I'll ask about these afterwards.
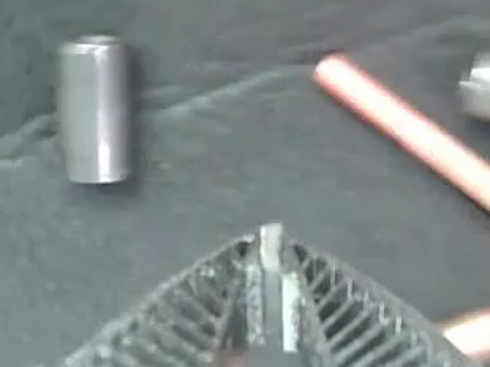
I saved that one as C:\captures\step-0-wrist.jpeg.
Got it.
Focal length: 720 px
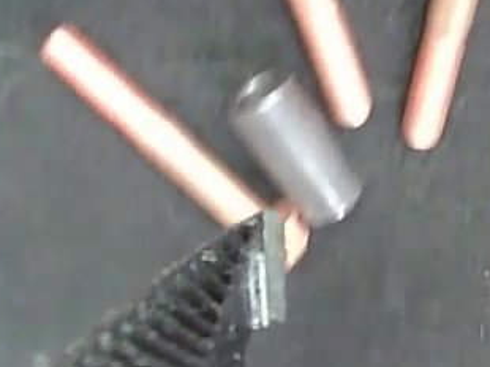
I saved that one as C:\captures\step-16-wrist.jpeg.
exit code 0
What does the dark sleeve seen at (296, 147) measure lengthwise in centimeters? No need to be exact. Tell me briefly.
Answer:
Around 4 cm, longest side.
